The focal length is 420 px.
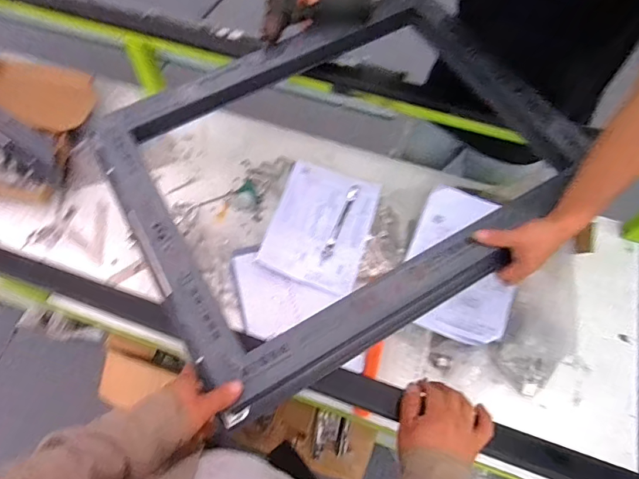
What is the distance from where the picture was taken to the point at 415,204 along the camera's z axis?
0.991 metres

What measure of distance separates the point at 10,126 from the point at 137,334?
0.629 m

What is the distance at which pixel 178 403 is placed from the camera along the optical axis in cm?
45.9

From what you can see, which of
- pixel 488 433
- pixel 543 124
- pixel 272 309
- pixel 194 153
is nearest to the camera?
pixel 488 433

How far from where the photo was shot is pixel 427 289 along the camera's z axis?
60.4 centimetres

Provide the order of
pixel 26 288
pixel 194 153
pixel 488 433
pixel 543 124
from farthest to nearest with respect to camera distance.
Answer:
pixel 26 288 > pixel 194 153 > pixel 543 124 > pixel 488 433

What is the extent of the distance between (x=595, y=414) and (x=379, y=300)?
2.038ft

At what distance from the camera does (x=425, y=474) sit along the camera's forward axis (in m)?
0.488

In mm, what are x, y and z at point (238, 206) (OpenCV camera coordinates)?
(-190, -77, 970)

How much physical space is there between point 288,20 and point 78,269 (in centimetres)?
68.1

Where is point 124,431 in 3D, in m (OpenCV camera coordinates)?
(-0.200, 0.197, 0.414)

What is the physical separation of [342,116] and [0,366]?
1408 millimetres

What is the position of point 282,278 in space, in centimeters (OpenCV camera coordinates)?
(-7.8, 8.1, 87.5)

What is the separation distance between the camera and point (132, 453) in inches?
15.87

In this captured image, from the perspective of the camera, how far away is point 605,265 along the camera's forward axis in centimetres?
95.7

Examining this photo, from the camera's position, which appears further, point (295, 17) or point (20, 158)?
point (20, 158)

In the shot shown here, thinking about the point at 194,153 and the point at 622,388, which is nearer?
the point at 622,388

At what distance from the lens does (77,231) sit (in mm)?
920

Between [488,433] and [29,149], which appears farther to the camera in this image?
[29,149]

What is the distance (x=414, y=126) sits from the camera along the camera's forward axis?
1086mm

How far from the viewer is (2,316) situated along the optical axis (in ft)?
4.468

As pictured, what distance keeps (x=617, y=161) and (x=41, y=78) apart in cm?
122.3

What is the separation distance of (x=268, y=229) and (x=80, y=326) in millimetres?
721
